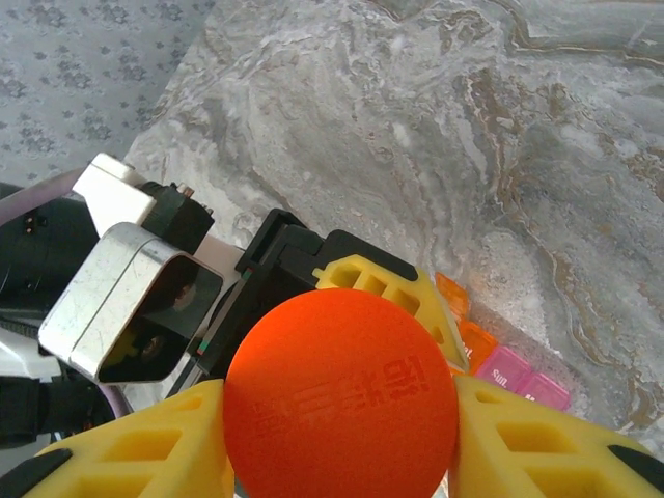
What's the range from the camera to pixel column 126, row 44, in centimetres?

64.0 centimetres.

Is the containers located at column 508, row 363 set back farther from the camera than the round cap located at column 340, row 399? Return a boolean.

True

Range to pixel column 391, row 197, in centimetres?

39.4 centimetres.

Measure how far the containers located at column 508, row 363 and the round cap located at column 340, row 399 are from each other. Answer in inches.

9.7 inches.

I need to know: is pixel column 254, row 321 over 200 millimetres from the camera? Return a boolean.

False

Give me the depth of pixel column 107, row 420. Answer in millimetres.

510 millimetres.

